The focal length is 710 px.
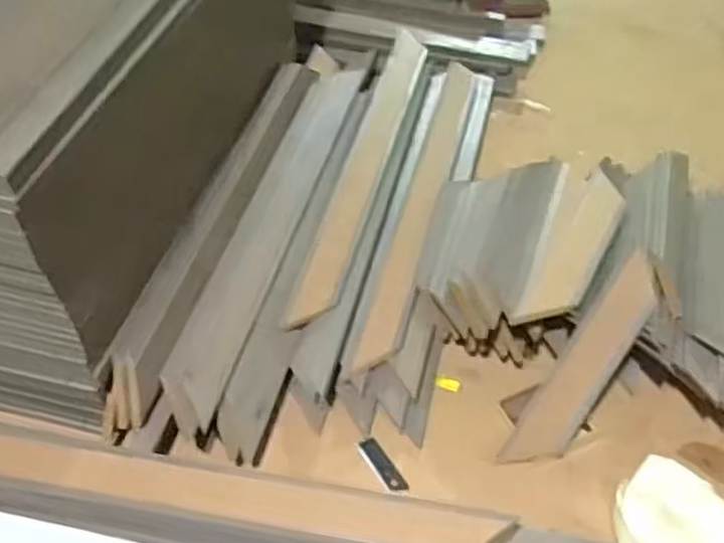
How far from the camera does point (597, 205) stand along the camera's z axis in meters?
0.681

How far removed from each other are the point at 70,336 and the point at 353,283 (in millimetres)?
270

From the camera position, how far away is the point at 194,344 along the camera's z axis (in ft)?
2.034

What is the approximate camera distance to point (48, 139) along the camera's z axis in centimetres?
45.6

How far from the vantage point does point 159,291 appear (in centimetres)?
63.3

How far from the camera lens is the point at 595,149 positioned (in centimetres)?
87.1

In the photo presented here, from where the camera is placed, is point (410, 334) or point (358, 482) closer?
point (358, 482)

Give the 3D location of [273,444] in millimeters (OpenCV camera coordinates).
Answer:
(-79, 153, 625)

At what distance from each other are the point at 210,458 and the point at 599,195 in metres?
0.442

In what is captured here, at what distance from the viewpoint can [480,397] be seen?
0.642m

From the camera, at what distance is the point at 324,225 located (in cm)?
73.8

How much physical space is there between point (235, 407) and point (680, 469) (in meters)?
0.365

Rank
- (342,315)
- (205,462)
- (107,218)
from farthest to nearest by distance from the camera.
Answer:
(342,315), (205,462), (107,218)

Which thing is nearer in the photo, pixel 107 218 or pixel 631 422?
pixel 107 218

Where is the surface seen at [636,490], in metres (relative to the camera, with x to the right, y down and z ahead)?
(0.216, 0.173, 0.558)

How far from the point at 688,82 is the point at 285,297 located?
66.6cm

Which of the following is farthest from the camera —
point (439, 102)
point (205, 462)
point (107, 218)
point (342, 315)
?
point (439, 102)

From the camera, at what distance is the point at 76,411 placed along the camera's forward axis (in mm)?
617

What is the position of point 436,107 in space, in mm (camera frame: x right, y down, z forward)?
(94, -207, 890)

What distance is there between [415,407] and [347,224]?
21.2 centimetres

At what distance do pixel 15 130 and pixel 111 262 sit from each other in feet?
0.484

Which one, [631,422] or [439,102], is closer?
[631,422]

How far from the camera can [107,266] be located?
0.570 metres
